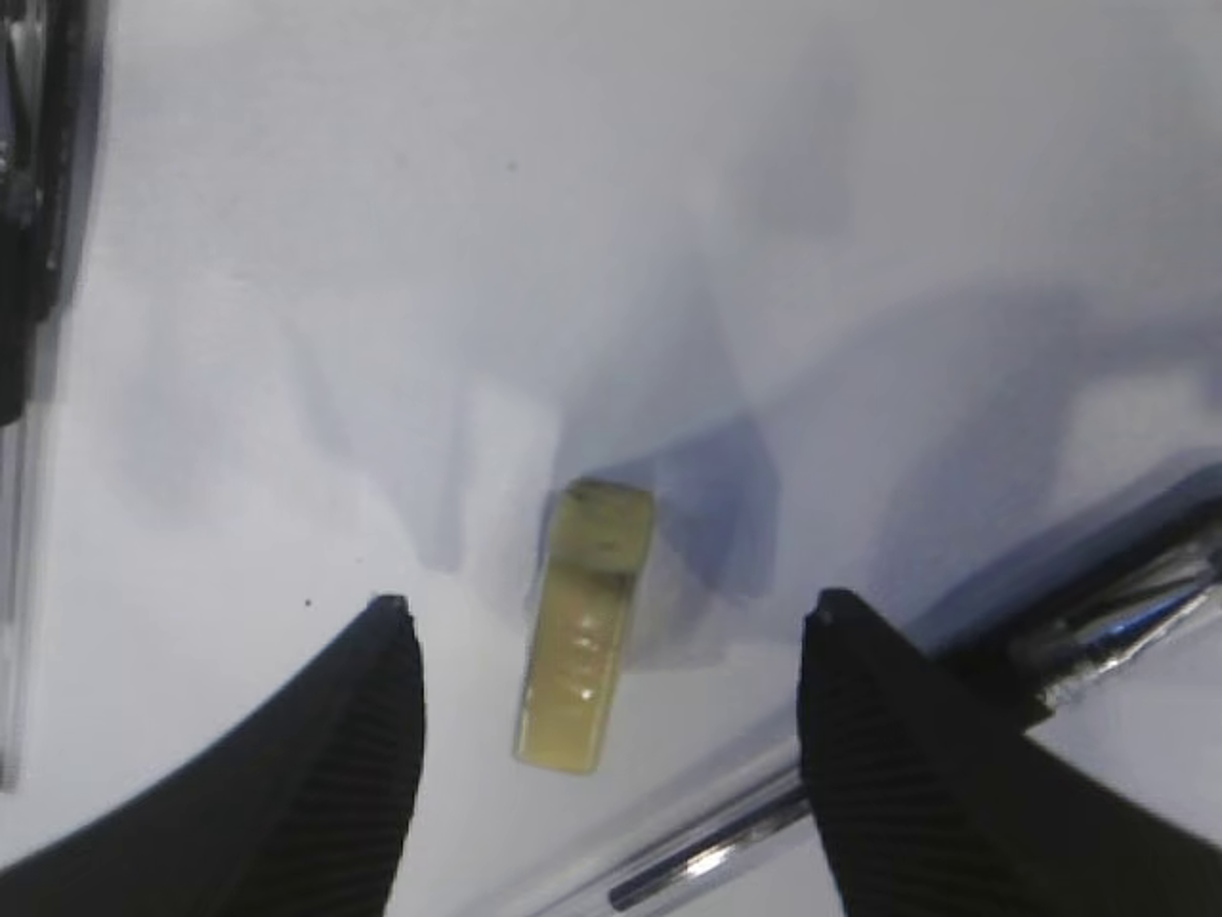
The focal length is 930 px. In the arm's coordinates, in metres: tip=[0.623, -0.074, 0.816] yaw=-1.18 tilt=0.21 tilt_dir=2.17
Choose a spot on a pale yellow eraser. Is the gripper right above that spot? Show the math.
Pale yellow eraser: pixel (585, 652)
Going straight down, the gripper lands at: (605, 619)
Offset right in the picture: about -0.002 m
Offset up in the picture: about 0.000 m
Picture right, in the arm's axes = (cos(yaw), sin(yaw)) = (cos(-1.18), sin(-1.18)) = (0.381, -0.925)
Picture up, in the arm's axes = (-sin(yaw), cos(yaw)) = (0.925, 0.381)
Move = offset right * picture right + offset up * picture up = -0.002 * (0.381, -0.925) + 0.000 * (0.925, 0.381) = (-0.001, 0.002) m
New position = tip + move = (0.623, -0.074) + (-0.001, 0.002) = (0.622, -0.072) m
Distance to move = sqrt((-0.001)^2 + 0.002^2) = 0.002 m
Lined up (within 0.02 m)? 0.002 < 0.02, so yes
